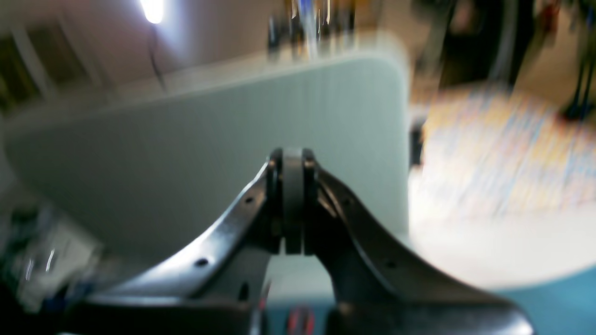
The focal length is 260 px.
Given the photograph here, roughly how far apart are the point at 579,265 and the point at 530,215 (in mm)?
150

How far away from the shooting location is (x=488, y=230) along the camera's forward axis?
0.613 m

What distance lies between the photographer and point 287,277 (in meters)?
0.584

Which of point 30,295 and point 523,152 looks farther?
point 523,152

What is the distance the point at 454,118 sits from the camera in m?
1.152

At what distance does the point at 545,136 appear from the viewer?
3.041ft

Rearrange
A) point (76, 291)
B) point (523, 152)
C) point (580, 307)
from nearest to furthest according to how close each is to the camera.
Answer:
point (580, 307)
point (76, 291)
point (523, 152)

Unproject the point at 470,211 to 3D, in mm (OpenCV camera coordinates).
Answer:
(454, 116, 670)

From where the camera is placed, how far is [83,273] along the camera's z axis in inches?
26.23

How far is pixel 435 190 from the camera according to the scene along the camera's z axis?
0.762 meters

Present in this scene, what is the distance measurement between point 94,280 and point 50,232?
0.368 m

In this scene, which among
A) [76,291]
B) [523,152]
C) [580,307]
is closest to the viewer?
[580,307]

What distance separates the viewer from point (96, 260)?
0.703 meters

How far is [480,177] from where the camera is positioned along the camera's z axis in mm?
784

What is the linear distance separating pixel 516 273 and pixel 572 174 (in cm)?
47.6

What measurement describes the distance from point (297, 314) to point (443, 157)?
722 mm

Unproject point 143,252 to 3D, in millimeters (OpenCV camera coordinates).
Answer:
(-345, 188, 565)

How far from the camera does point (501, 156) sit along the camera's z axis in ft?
2.813

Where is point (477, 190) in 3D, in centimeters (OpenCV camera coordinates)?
(51.4, 6.7, 73.3)

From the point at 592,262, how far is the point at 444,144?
0.543m

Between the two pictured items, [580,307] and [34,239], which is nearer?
[580,307]

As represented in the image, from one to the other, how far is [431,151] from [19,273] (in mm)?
1344

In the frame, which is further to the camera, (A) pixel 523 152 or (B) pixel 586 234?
(A) pixel 523 152
